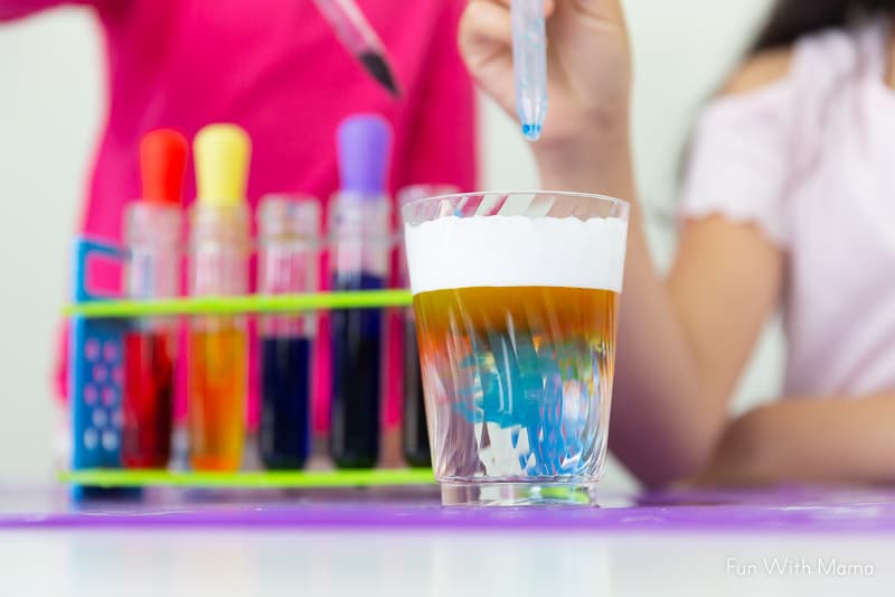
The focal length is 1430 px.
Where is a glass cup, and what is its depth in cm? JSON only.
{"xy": [516, 339], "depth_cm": 42.5}
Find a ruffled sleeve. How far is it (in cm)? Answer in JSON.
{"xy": [743, 160], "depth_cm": 81.2}
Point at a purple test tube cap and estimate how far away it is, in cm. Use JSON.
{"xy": [364, 154], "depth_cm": 57.8}
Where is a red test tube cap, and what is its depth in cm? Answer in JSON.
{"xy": [163, 166], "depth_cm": 60.0}
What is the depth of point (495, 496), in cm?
42.4
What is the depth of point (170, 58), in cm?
78.1
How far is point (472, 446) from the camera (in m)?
0.42
